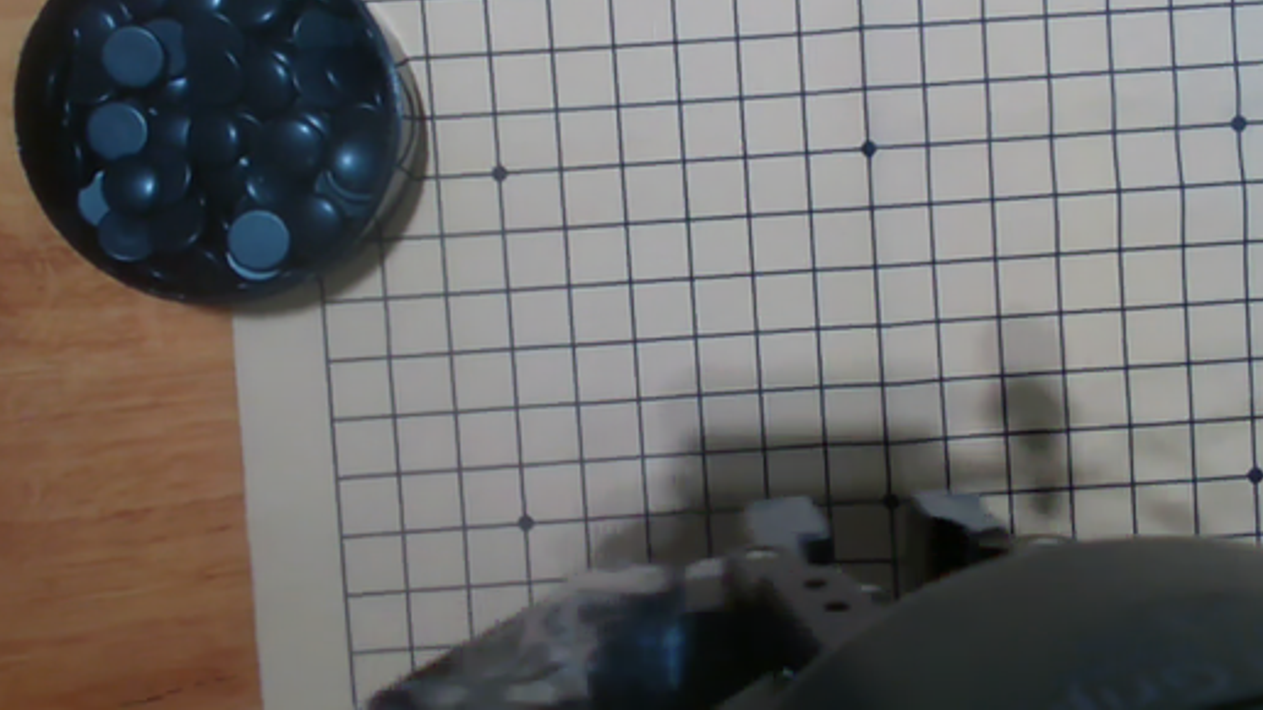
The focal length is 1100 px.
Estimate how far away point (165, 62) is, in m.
0.39
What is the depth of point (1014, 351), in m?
0.43
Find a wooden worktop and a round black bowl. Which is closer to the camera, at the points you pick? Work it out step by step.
Wooden worktop: at (20, 417), depth ≈ 43.0 cm
Round black bowl: at (216, 108), depth ≈ 38.6 cm
Compare the depths: 38.6 < 43.0
Answer: round black bowl
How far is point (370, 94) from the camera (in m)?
0.39
